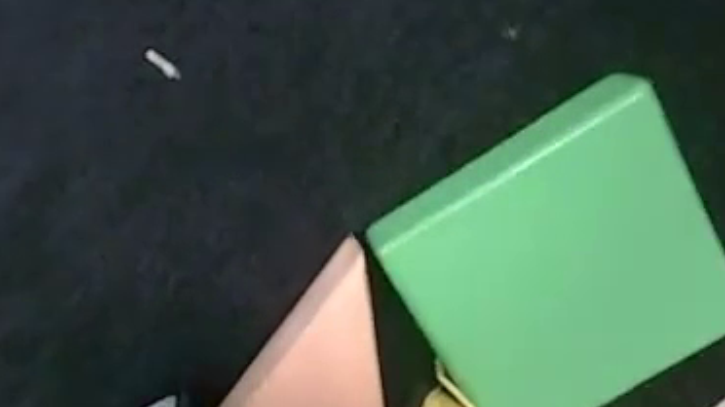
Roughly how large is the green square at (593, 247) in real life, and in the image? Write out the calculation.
Actual size: about 3.6 cm
Endpoints: (431, 342), (694, 189)
Size in pixels = sqrt((694 - 431)^2 + (342 - 189)^2) = 304 px
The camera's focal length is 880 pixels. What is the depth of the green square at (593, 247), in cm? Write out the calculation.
Depth = focal length * actual size / size in pixels = 880 * 3.6 / 304 = 10.4 cm
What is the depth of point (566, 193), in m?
0.107
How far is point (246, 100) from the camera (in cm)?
10.6
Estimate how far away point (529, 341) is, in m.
0.112
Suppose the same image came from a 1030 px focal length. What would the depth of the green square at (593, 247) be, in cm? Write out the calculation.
Depth = focal length * actual size / size in pixels = 1030 * 3.6 / 304 = 12.2 cm
